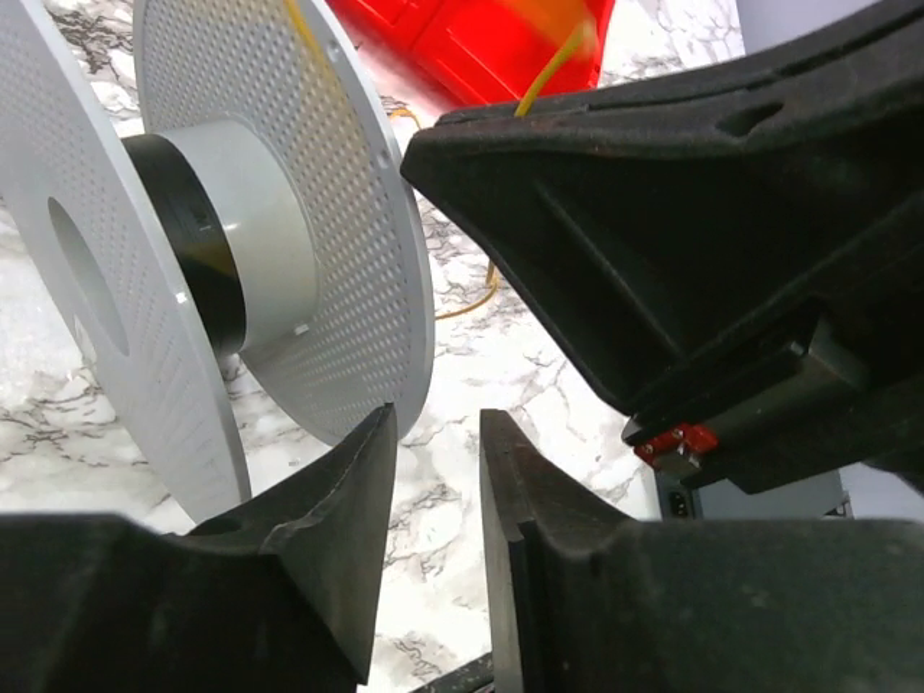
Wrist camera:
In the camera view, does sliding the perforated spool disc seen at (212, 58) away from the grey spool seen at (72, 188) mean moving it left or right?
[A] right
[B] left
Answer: A
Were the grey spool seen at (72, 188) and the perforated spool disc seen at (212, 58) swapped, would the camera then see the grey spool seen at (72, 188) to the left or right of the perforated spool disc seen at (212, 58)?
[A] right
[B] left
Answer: A
